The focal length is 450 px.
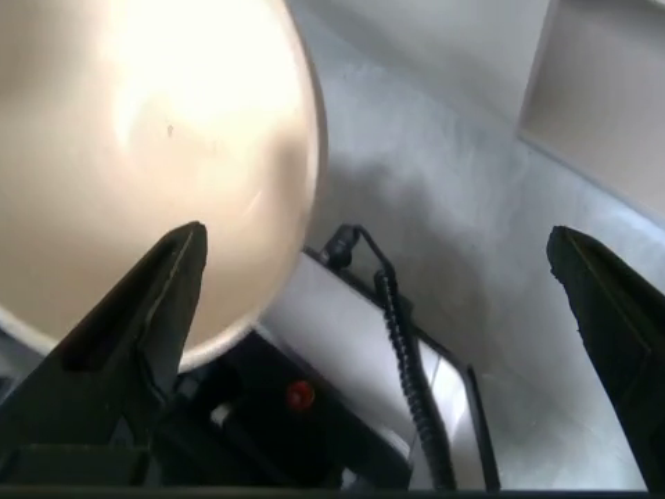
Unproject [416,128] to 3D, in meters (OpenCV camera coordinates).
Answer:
(0.127, -0.183, 0.679)

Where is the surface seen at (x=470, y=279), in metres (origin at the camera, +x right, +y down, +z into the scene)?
(0.203, 0.043, 0.659)

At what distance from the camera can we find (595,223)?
1.952 ft

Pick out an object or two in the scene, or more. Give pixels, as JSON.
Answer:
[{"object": "pale disc", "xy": [112, 153]}, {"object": "black cable", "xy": [409, 366]}]

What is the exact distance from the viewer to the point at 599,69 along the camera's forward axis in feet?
1.625

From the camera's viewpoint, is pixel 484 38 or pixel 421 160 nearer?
pixel 484 38

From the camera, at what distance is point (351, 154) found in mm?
719

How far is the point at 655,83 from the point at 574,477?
0.515 meters

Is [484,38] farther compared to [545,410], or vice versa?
[545,410]

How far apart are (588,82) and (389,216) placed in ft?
1.034

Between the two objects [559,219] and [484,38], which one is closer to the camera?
[484,38]

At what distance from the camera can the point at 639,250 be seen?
57.7 centimetres

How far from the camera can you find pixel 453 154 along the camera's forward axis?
660 mm

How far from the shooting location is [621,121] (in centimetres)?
48.9

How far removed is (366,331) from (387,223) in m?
0.263

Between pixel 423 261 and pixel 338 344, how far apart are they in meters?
0.249

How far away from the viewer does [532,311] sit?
62.9 cm

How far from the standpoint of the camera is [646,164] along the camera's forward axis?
0.482 m
